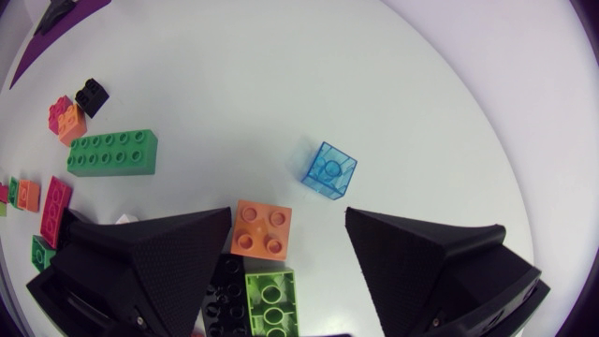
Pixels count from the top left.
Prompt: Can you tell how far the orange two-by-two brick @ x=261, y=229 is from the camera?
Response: approximately 4.4 inches

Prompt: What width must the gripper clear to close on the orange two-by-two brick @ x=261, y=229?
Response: approximately 1.2 inches

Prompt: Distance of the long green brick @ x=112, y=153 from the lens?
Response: approximately 4.9 inches

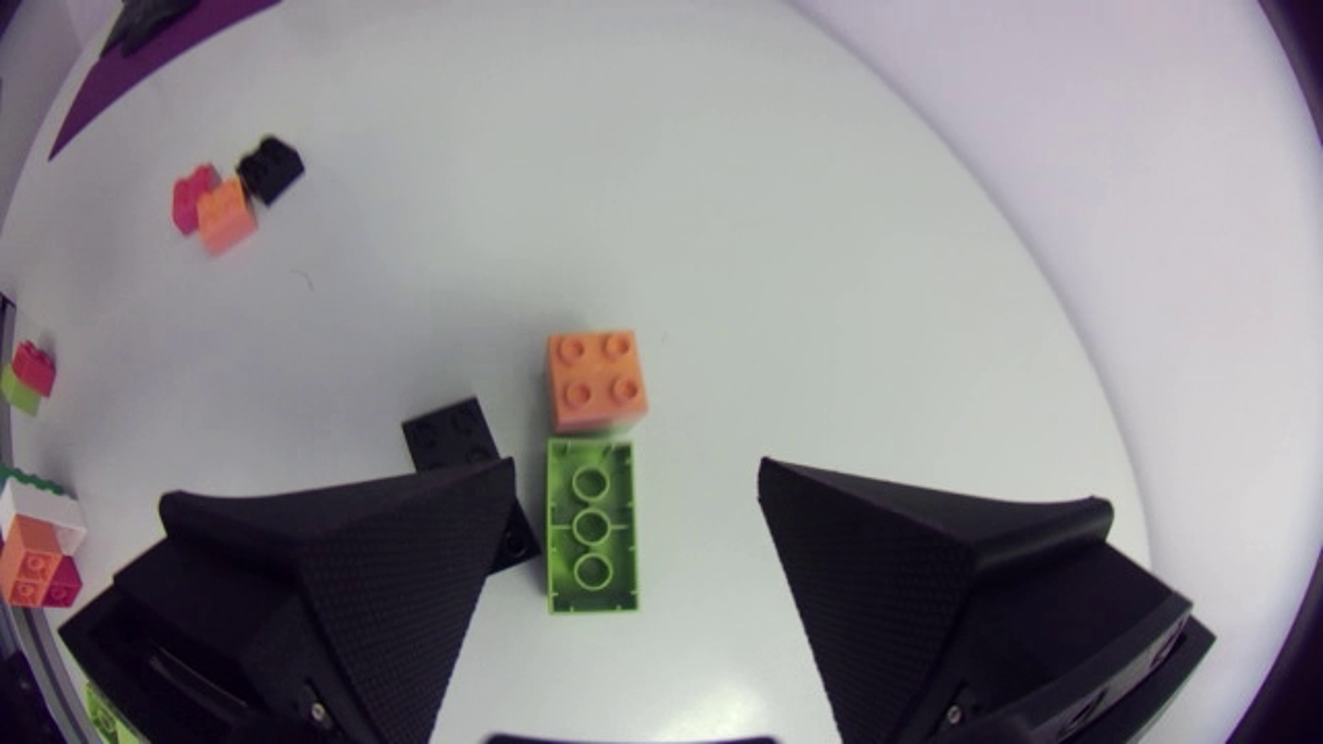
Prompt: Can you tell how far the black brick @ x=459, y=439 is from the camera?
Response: approximately 6.3 inches

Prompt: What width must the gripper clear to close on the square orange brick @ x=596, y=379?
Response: approximately 1.3 inches

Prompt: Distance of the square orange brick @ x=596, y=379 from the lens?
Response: approximately 6.3 inches

